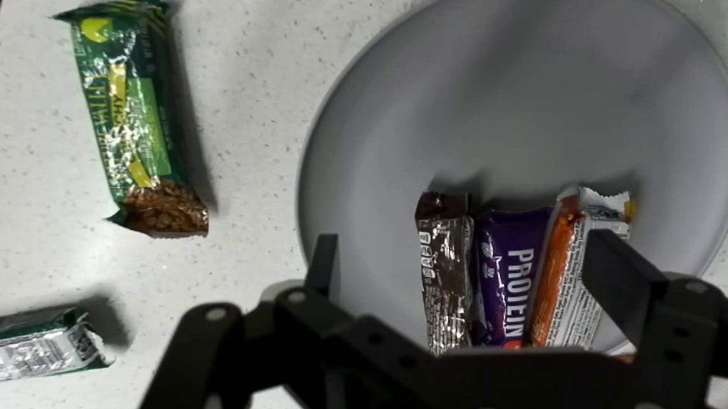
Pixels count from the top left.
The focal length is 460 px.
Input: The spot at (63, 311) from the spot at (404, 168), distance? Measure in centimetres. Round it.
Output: 24
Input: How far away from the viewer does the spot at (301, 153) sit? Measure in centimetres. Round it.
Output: 26
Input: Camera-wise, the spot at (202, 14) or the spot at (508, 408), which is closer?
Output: spot at (508, 408)
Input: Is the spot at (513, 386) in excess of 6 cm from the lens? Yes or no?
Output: yes
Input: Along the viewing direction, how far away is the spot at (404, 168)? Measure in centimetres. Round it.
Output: 27
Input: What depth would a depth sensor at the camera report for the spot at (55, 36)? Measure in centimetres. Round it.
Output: 24
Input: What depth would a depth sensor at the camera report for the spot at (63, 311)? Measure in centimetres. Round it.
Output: 30
